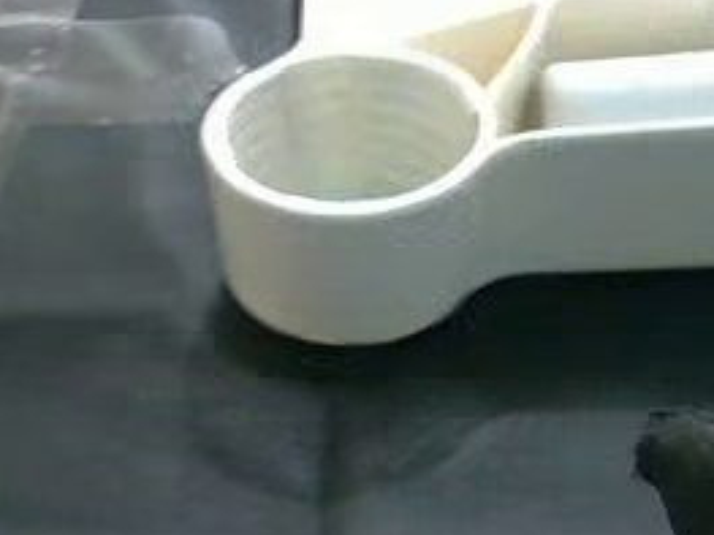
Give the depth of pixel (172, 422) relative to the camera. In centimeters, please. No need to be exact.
About 18 cm.
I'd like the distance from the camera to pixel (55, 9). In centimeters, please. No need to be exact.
About 29 cm.
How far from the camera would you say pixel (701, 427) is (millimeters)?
About 102 mm.
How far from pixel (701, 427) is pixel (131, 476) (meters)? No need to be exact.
About 0.10 m.
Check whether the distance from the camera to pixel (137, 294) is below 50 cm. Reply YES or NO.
YES.
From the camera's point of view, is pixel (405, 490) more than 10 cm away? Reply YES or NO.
YES.
